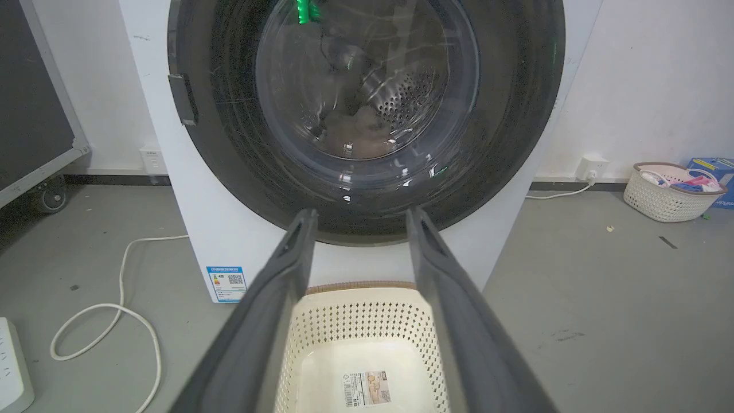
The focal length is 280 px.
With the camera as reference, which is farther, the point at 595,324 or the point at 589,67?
the point at 589,67

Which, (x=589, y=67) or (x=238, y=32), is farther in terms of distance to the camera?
(x=589, y=67)

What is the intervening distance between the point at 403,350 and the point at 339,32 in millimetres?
578

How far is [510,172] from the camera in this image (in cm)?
42.0

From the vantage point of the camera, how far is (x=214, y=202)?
1.535ft

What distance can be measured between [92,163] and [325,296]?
3.591 ft

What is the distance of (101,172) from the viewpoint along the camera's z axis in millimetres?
1007

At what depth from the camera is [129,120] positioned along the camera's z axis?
3.022 ft

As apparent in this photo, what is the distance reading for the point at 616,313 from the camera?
0.676 meters

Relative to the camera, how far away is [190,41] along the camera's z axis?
31.8 centimetres

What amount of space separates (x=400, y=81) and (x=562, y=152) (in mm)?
985

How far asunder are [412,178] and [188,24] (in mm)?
360

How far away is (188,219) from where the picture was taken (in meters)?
0.480

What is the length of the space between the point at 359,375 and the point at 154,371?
0.387 m

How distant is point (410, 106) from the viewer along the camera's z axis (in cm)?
43.9

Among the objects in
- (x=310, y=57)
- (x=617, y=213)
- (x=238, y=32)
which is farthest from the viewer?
(x=617, y=213)

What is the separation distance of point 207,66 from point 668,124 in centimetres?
160.2

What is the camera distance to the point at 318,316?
533mm

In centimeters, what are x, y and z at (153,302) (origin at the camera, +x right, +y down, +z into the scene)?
(-49.1, 23.7, 63.4)

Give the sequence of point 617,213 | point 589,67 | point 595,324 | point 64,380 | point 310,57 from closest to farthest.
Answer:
point 310,57, point 64,380, point 595,324, point 589,67, point 617,213

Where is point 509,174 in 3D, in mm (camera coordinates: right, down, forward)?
(218, -38, 422)

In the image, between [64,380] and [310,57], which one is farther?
[64,380]

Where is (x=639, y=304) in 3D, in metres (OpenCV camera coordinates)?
(0.720, 0.276, 0.700)
